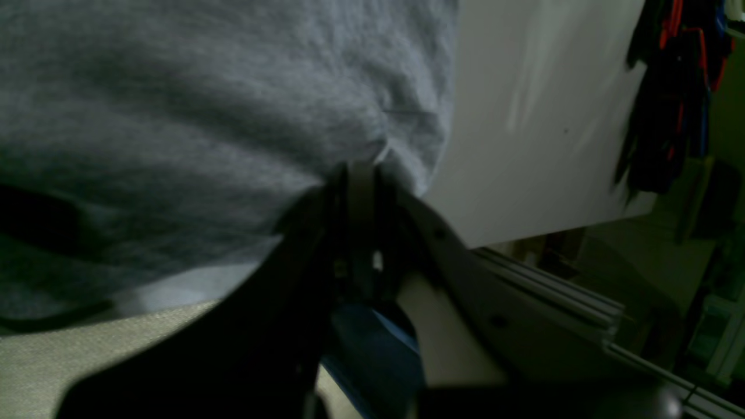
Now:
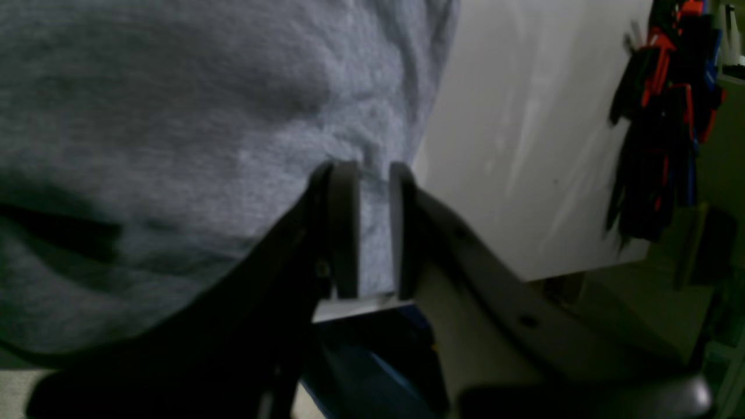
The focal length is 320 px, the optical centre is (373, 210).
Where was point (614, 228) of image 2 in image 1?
[623, 181]
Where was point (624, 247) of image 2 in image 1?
[631, 200]
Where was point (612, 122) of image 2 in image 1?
[629, 65]
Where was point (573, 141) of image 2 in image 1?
[586, 86]
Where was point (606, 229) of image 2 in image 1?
[615, 182]
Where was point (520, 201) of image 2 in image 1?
[528, 152]
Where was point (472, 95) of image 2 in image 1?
[481, 29]
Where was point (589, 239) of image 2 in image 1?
[597, 192]
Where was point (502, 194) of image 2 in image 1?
[510, 143]
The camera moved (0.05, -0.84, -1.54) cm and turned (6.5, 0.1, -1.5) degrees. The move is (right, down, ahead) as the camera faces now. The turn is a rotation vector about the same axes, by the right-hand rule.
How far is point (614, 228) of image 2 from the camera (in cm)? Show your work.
Same point in image 1: (623, 181)
Lens distortion: small
With the camera's turn undone = (623, 181) rotated by (-6.5, -0.1, 1.5) degrees = (622, 224)
Shift in x = 622 - 614 = 8 px, too small to triangulate
Depth ≈ 57.5 cm
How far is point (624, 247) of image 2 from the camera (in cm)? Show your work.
Same point in image 1: (631, 200)
Lens distortion: small
With the camera's turn undone = (631, 200) rotated by (-6.5, -0.1, 1.5) degrees = (631, 243)
Shift in x = 631 - 624 = 7 px, too small to triangulate
Depth ≈ 63.7 cm
